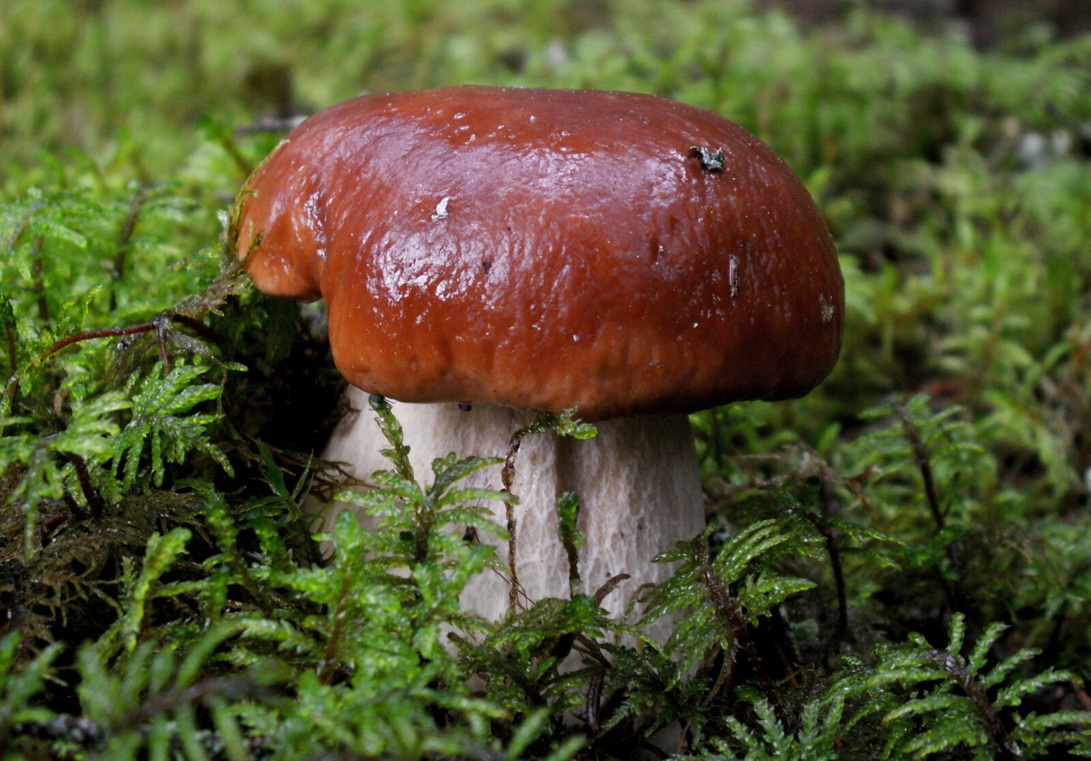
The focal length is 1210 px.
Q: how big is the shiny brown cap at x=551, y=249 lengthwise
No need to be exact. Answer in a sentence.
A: In real life, the shiny brown cap at x=551, y=249 is about 9 cm long.
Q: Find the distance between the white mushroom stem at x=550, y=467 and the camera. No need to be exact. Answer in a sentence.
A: In this image, the depth of the white mushroom stem at x=550, y=467 is roughly 21 cm.
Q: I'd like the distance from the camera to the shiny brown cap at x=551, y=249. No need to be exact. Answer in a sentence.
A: From the lens, the shiny brown cap at x=551, y=249 is about 18 cm away.
